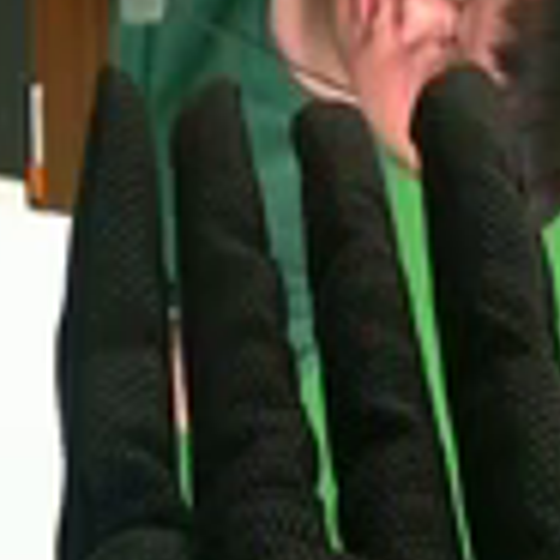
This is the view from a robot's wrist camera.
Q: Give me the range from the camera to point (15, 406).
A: It's 358 millimeters away.
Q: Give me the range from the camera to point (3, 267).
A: It's 351 millimeters away.
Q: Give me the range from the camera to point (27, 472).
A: It's 368 millimeters away.
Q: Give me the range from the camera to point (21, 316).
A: It's 368 millimeters away.
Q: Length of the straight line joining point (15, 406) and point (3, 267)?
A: Straight line: 40 millimeters.
